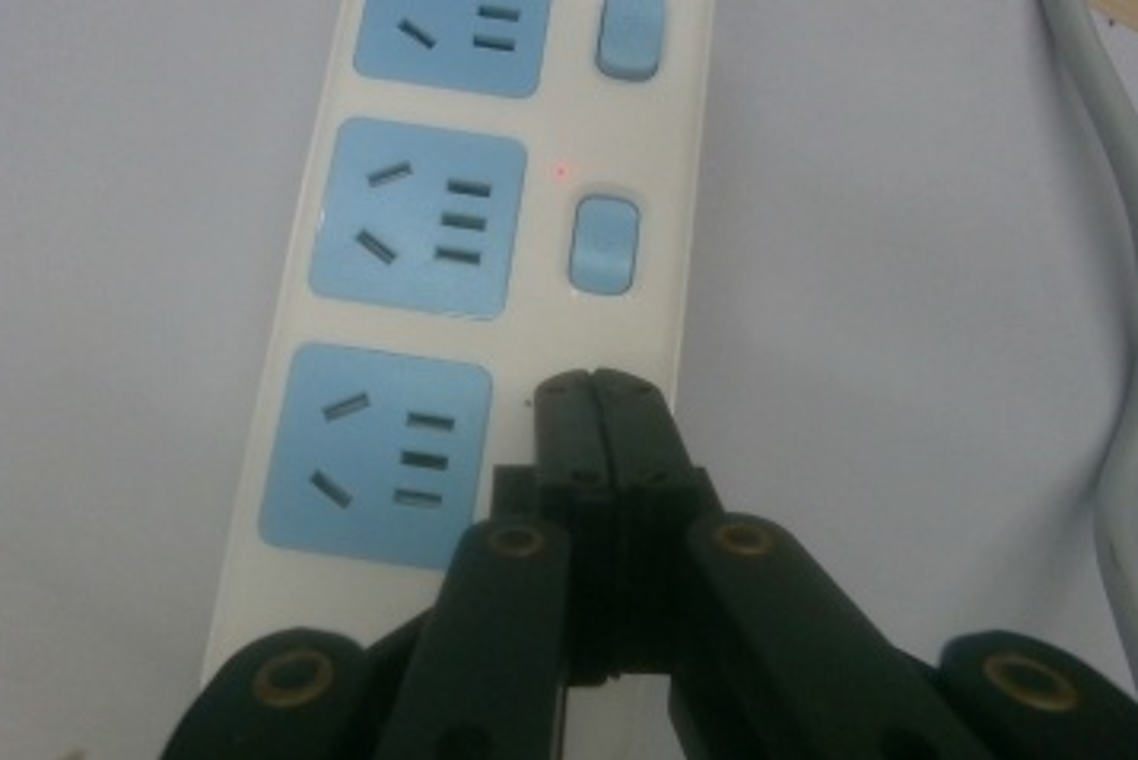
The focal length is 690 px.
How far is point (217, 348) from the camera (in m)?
0.146
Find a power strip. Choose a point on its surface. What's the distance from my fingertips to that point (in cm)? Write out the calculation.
Where the fingertips would meet: at (584, 421), depth ~ 11.2 cm
Power strip: at (491, 252), depth ~ 12.1 cm
Ahead = object depth - fingertip depth = 12.1 - 11.2 = 0.9 cm
Right of the fingertips ~ -1.6 cm
Down from the fingertips ~ -2.9 cm
Distance = sqrt(ahead**2 + right**2 + down**2) = sqrt(0.9**2 + (-1.6)**2 + (-2.9)**2) = 3.4 cm
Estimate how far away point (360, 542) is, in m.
0.112
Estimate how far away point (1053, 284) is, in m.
0.156
